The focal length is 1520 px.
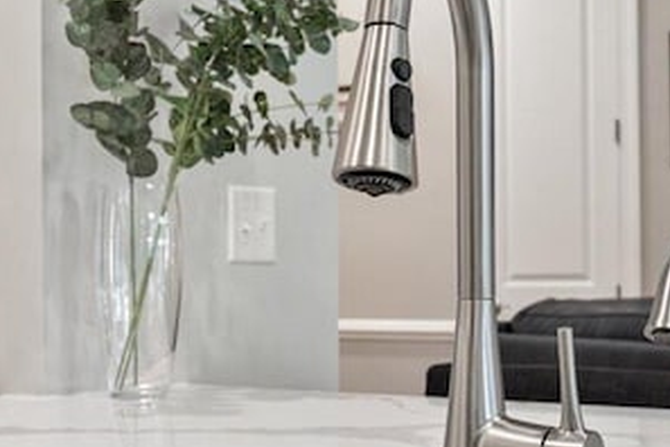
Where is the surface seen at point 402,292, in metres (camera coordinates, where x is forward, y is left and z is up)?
(6.25, -0.28, -0.28)

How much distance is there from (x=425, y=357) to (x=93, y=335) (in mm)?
4263

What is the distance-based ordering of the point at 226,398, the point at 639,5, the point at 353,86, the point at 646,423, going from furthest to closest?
1. the point at 639,5
2. the point at 226,398
3. the point at 646,423
4. the point at 353,86

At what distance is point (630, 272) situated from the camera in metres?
5.77

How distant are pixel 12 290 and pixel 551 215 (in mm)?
4210

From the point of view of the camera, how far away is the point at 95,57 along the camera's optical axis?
185 centimetres

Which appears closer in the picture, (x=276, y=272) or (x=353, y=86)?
(x=353, y=86)

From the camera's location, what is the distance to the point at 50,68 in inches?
75.4

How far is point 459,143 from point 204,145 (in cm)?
95

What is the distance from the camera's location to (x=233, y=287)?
2230mm

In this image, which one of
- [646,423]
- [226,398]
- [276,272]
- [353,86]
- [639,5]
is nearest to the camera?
[353,86]

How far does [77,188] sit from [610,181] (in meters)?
4.10

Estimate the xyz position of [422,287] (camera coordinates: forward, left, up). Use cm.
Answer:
(619, -36, -26)

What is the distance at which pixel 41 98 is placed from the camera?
190cm

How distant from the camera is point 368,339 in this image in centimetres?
627

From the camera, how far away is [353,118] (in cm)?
80

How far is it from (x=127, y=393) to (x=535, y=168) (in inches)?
168

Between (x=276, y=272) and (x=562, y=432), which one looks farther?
(x=276, y=272)

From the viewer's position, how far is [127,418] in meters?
1.66

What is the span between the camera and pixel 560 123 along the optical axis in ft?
19.4

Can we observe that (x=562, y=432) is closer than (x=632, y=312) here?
Yes

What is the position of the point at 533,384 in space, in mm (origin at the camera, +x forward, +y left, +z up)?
(2252, -295, -240)

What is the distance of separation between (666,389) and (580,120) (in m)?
3.57
